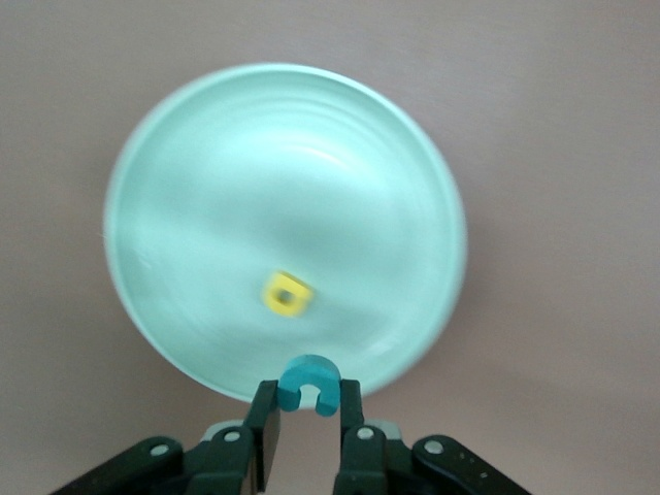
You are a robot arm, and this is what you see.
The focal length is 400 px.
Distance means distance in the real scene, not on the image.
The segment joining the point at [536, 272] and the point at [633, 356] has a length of 9.3 cm.
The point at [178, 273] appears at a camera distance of 24.0 cm.
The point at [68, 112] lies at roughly 22.7 cm from the camera.
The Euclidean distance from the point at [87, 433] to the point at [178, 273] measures 15.2 cm.
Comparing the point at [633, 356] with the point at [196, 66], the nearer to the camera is the point at [196, 66].
